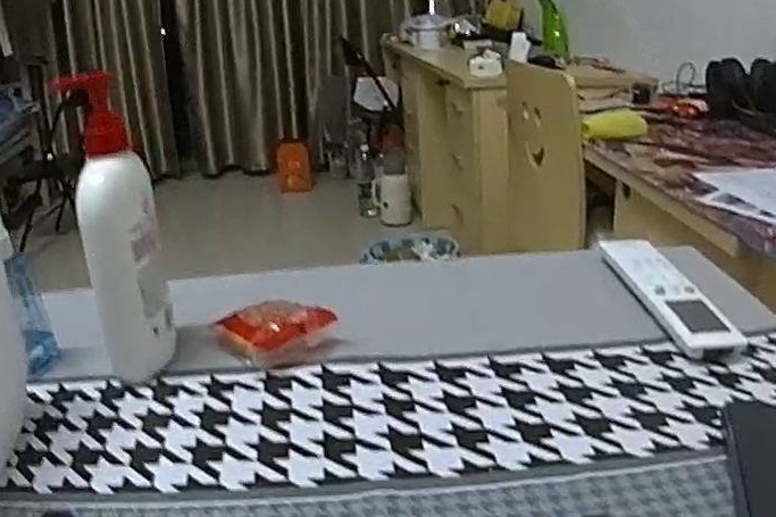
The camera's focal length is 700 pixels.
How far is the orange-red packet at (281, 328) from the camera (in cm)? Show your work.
Real span ≈ 8.1 cm
Opposite edges: (219, 341), (336, 318)
Span in the image = √((336 − 219)² + (341 − 318)²) = 119 px
Depth = focal length × real span ÷ span in the image = 700 × 8.1 ÷ 119 = 47.6 cm
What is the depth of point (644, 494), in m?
0.315
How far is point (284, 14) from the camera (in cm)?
354.8
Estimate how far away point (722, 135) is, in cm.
102.8
